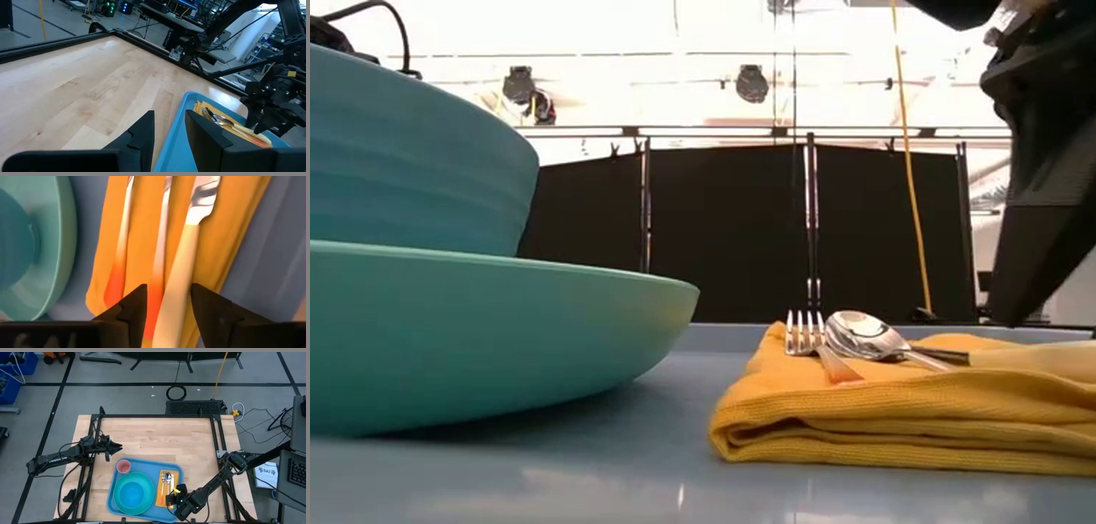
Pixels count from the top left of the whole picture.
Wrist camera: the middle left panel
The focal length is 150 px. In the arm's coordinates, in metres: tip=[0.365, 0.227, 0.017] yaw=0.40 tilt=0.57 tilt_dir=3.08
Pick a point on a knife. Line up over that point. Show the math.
Knife: pixel (184, 266)
Spot straight below the gripper: (168, 288)
Offset right in the picture ≈ 0.010 m
Offset up in the picture ≈ 0.016 m
Picture right, in the arm's axes = (cos(yaw), sin(yaw)) = (cos(0.40), sin(0.40)) = (0.921, 0.389)
Picture up, in the arm's axes = (-sin(yaw), cos(yaw)) = (-0.389, 0.921)
Move = offset right × picture right + offset up × picture up = 0.010 × (0.921, 0.389) + 0.016 × (-0.389, 0.921) = (0.003, 0.019) m
Goal = tip + move = (0.365, 0.227) + (0.003, 0.019) = (0.368, 0.246) m
Distance to move = √(0.003² + 0.019²) = 0.019 m
Lined up before moving (within 0.02 m)? 0.019 < 0.02, so yes
